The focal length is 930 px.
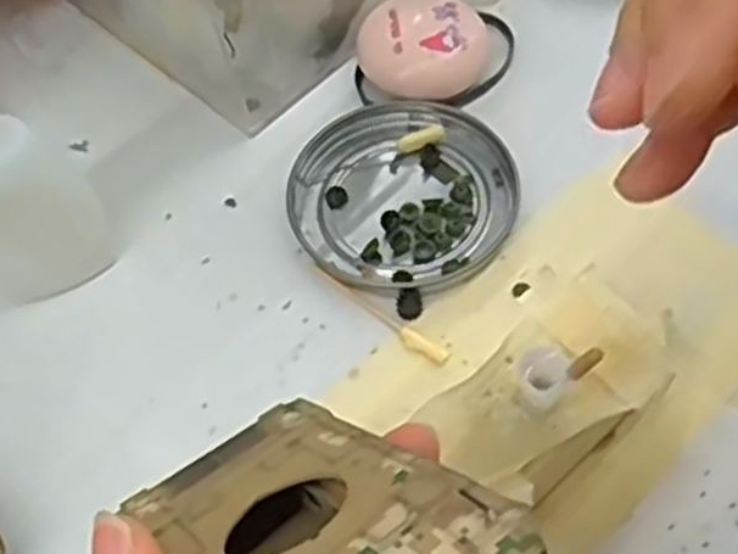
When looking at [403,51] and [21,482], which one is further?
[403,51]

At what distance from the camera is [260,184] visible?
0.34 meters

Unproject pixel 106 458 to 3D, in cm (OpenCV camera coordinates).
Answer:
(-8.2, 5.6, 29.3)

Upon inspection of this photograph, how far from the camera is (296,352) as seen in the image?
306mm

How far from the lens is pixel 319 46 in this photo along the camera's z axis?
36.0cm

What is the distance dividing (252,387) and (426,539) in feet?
0.53

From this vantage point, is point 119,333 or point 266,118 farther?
point 266,118

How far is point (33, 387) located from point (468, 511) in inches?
8.15

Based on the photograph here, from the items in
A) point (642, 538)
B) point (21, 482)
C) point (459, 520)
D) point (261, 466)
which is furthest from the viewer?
point (21, 482)

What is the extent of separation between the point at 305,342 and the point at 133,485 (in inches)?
2.72

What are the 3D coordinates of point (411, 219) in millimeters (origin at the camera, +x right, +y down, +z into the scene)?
(15, -20, 325)

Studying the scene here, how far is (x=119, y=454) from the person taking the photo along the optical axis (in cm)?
29.3

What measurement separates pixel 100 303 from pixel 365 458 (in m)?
0.18

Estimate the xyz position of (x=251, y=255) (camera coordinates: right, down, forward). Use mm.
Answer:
(-41, -8, 326)

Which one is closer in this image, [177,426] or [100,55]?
[177,426]

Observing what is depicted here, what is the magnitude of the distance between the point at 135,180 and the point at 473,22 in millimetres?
139

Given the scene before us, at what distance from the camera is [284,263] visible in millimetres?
322

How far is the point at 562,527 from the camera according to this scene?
26.5cm

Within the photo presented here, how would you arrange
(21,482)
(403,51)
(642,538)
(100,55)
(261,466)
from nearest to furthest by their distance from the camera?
(261,466) < (642,538) < (21,482) < (403,51) < (100,55)

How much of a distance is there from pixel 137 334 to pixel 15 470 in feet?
0.19

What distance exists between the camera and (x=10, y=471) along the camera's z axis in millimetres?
294

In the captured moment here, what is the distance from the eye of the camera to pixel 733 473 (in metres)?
0.27

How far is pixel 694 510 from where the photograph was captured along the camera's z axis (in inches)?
10.49
